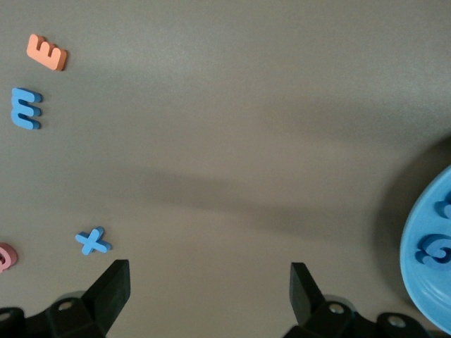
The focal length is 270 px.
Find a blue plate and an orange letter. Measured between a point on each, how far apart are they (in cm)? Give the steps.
Blue plate: pixel (426, 235), depth ~ 23.6 cm
Orange letter: pixel (41, 51), depth ~ 24.2 cm
Difference across the image ~ 37.7 cm
Depth difference = 24.2 - 23.6 = 0.6 cm
Distance = sqrt(difference across the image**2 + depth difference**2) = sqrt(37.7**2 + 0.6**2) = 37.7 cm
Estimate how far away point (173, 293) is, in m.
0.305
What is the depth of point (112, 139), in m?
0.263
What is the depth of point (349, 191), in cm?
24.0
